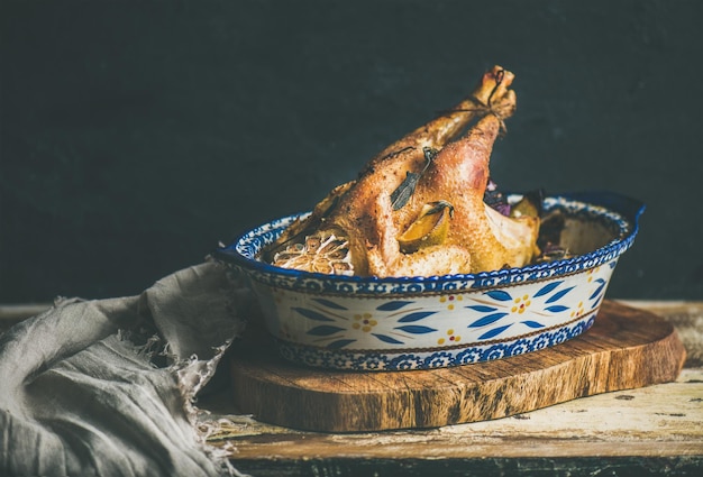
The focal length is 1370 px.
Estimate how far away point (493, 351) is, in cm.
105.9
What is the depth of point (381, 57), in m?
1.409
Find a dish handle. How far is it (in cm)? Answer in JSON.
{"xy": [611, 202], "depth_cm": 125.0}
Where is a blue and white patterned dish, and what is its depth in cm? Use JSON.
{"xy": [441, 300], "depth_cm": 101.4}
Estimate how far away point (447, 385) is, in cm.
101.6
